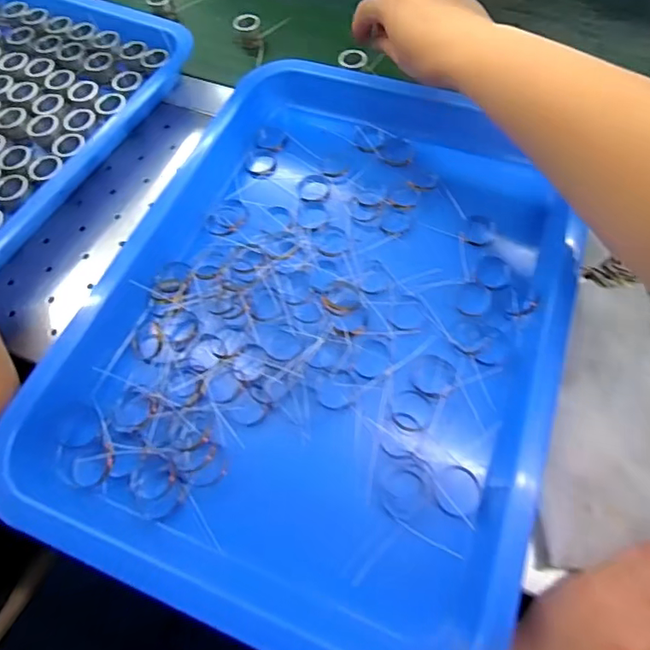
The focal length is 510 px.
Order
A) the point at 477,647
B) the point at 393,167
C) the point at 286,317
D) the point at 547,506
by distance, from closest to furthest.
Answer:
the point at 477,647 < the point at 547,506 < the point at 286,317 < the point at 393,167

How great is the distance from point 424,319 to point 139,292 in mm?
197

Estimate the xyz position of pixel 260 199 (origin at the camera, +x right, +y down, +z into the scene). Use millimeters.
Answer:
(-51, -101, 404)

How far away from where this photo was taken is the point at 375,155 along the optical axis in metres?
0.406

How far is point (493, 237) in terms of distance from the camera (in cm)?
36.1

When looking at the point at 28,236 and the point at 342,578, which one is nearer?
the point at 342,578

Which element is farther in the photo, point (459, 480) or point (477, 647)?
point (459, 480)

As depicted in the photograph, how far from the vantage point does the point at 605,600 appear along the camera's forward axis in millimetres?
247

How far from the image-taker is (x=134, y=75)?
0.452 metres

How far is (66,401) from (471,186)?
1.036 ft

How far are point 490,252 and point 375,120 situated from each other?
0.529 feet

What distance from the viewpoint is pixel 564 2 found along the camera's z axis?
1.588ft

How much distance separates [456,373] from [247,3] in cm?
45.8

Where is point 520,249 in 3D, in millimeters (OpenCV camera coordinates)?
(140, -54, 352)

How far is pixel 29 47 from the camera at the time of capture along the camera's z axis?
481mm

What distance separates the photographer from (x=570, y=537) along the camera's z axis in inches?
10.94

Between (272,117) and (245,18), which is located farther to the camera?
(245,18)

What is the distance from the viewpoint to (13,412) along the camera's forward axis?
1.081 ft

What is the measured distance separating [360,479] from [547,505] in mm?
105

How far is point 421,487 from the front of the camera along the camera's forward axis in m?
0.306

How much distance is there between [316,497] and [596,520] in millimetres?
155

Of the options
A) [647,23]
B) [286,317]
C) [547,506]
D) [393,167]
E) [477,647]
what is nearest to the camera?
[477,647]

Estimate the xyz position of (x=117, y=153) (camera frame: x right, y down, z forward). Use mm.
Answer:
(-178, -150, 442)
